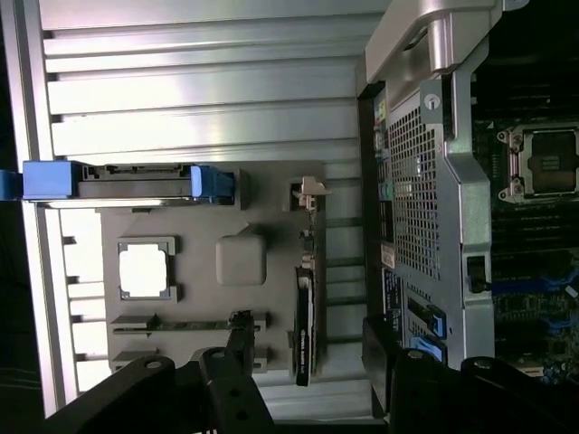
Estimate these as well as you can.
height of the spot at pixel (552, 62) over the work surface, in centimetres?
2.0 centimeters.
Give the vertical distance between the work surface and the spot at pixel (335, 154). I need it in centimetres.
0.0 centimeters.
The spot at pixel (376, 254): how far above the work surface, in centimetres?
1.6 centimeters.
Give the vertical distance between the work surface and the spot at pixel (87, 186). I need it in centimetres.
15.5 centimeters.
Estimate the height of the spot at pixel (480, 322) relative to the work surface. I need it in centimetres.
16.9 centimeters.
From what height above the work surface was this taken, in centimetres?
35.4 centimeters.
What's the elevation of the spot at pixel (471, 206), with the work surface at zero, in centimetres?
16.9 centimeters.
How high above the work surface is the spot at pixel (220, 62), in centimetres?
0.0 centimeters.
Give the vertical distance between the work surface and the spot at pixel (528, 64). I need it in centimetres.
2.0 centimeters.
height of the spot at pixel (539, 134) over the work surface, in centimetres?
1.9 centimeters.
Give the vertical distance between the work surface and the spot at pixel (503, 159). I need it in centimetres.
1.8 centimeters.
